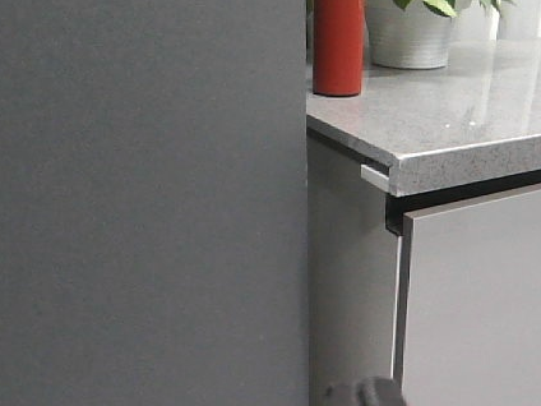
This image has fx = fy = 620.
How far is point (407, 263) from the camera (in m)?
0.675
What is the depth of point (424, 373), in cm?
76.3
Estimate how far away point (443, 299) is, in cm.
72.7
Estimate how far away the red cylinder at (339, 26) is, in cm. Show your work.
Physical size ≈ 6.6 cm
Edge pixels: (315, 26), (364, 27)
Size in pixels = √((364 − 315)² + (27 − 26)²) = 49 px
Distance from the camera = focal length × physical size ÷ size in pixels = 620 × 6.6 ÷ 49 = 83.5 cm
